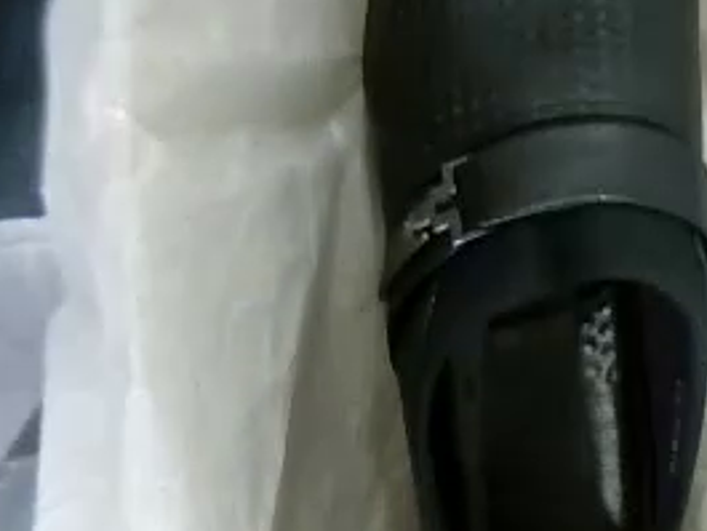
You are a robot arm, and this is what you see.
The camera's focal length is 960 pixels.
Distance from camera: which is greater, the glossy black shoe near 548,156 or the surface at 300,497?
Options: the glossy black shoe near 548,156 | the surface at 300,497
the surface at 300,497
Distance from camera: which is greater, the surface at 30,102 or the surface at 457,129?
Options: the surface at 30,102 | the surface at 457,129
the surface at 30,102
Distance from camera: which is greater, the surface at 516,366 or the surface at 108,369?
Options: the surface at 516,366 | the surface at 108,369
the surface at 516,366
I want to know how far the surface at 516,212 is from the surface at 108,369.
Options: 8.7cm | 15.0cm
8.7cm
I'm checking: the surface at 516,212 further than 40cm from the camera?
Options: No | Yes
No
Depth estimate for the surface at 660,57, please.
Options: 9.6cm | 19.9cm | 4.6cm
19.9cm
